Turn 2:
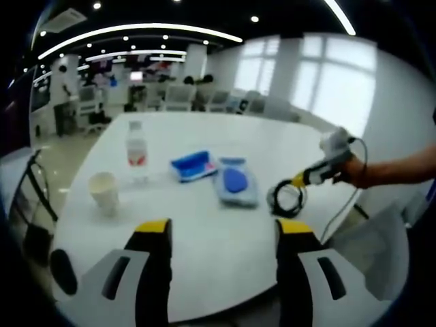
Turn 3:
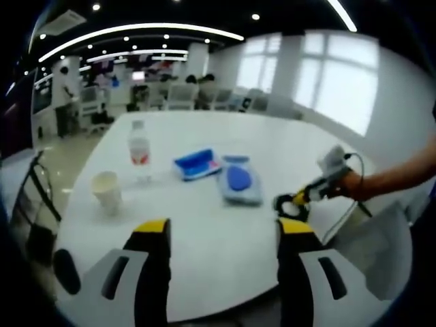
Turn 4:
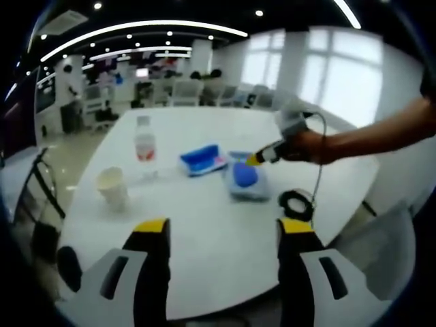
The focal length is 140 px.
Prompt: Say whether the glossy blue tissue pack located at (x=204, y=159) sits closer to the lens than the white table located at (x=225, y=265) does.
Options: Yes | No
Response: No

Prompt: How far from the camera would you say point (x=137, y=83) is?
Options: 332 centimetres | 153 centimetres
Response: 332 centimetres

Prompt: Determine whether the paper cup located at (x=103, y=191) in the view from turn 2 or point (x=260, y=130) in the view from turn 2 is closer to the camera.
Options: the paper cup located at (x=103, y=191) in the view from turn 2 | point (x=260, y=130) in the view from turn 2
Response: the paper cup located at (x=103, y=191) in the view from turn 2

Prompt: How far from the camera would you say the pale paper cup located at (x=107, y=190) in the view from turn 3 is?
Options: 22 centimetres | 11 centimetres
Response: 22 centimetres

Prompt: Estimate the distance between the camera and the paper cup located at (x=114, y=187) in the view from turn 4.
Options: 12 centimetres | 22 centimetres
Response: 22 centimetres

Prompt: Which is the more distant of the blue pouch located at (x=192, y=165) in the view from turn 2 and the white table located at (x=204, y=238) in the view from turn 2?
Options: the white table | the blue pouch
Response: the blue pouch

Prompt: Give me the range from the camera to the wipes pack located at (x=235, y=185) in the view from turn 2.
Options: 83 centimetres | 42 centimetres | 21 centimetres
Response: 42 centimetres

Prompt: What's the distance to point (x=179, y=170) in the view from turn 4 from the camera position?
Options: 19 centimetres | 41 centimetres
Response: 41 centimetres

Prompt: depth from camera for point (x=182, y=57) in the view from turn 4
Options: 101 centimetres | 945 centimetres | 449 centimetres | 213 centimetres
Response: 449 centimetres

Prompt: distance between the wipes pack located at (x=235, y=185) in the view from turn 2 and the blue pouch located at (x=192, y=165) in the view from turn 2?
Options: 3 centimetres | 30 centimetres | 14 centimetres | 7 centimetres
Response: 14 centimetres

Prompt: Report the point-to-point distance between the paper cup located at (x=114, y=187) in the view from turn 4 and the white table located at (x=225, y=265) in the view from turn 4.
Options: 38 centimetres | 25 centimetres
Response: 25 centimetres

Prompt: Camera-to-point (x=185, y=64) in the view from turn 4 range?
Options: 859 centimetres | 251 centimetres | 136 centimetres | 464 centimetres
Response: 464 centimetres

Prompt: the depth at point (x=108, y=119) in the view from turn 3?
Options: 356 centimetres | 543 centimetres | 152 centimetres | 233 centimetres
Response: 233 centimetres

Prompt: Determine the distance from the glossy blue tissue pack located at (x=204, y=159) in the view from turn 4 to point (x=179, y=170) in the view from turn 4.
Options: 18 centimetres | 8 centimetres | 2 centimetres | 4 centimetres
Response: 8 centimetres

